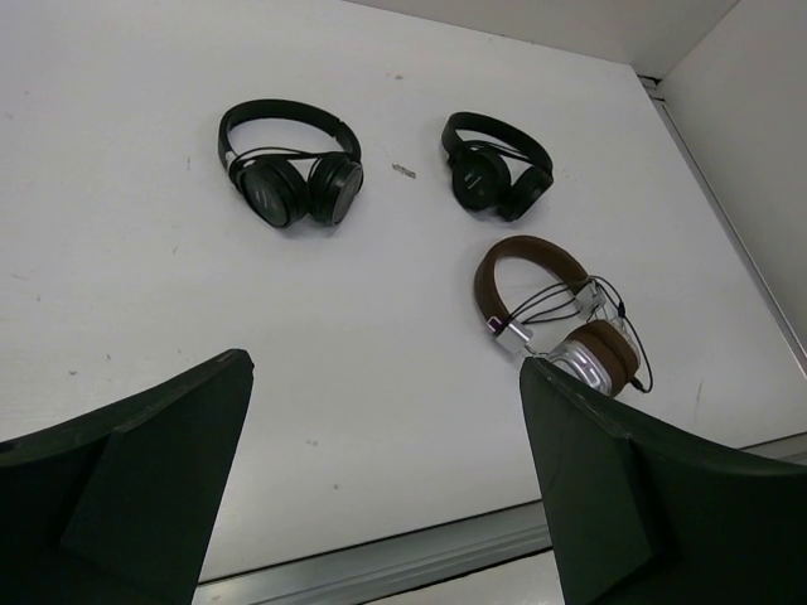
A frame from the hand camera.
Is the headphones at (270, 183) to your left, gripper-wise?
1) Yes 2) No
1) Yes
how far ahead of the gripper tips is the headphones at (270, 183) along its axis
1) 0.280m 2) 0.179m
1) 0.280m
